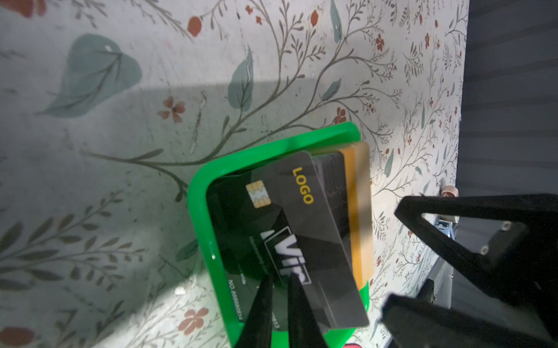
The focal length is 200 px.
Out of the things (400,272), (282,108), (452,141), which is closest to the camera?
(282,108)

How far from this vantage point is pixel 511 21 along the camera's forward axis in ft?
1.171

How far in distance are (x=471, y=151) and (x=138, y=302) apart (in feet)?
2.058

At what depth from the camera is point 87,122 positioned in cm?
7.2

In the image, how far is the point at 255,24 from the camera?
0.108 m

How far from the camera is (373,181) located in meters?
0.210

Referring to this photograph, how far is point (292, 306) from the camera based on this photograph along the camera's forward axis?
0.073 meters

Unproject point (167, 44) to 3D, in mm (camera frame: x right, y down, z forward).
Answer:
(-48, -52, 84)

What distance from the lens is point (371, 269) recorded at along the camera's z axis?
12.6 centimetres

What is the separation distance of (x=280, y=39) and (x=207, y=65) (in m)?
0.051

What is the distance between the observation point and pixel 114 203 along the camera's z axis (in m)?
0.079

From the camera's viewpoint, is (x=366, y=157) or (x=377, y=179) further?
(x=377, y=179)

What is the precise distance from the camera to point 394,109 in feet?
0.726

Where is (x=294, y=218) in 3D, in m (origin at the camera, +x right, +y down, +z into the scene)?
(0.007, 0.018, 0.086)

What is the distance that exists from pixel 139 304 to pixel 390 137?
0.824 feet

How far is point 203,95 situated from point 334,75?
0.105 metres

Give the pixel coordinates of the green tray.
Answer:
(199, 211)

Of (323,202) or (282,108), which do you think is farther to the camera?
(282,108)
